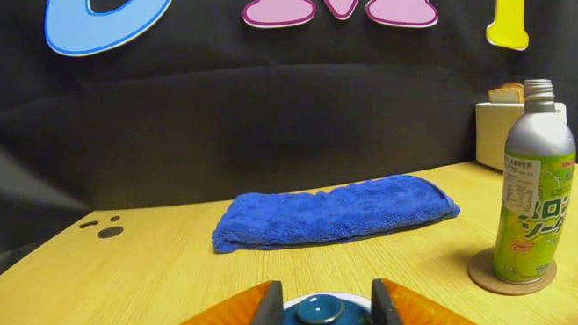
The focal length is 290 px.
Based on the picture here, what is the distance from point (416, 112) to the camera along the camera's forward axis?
1.585 ft

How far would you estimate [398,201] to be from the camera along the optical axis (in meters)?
0.358

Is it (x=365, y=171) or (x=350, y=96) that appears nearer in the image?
(x=350, y=96)

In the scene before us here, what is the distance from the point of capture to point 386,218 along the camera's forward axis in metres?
0.319

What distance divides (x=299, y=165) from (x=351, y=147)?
0.339 feet

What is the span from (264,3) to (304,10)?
0.066 m

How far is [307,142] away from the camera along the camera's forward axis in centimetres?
49.1

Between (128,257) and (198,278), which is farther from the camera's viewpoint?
(128,257)

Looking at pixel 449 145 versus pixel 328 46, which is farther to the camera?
pixel 449 145

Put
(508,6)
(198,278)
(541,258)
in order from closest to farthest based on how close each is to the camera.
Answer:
(541,258), (198,278), (508,6)

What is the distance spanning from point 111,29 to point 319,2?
1.194 feet

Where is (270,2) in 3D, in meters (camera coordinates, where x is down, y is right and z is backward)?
(-0.294, -0.038, -0.388)

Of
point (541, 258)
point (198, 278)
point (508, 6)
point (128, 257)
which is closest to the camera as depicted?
point (541, 258)

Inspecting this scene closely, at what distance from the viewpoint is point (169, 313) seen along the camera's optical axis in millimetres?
211

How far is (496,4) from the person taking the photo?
14.92 inches

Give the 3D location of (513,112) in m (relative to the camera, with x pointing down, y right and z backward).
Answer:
(-0.106, 0.408, -0.388)

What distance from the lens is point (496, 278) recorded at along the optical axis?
17.9cm

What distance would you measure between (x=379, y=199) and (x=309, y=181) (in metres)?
0.168

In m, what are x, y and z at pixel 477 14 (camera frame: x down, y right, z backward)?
(-0.344, 0.366, -0.395)

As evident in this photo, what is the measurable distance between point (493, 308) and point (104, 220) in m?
0.634

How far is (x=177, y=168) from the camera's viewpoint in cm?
49.4

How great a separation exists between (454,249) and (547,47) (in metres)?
0.641

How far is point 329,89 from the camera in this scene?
0.456 metres
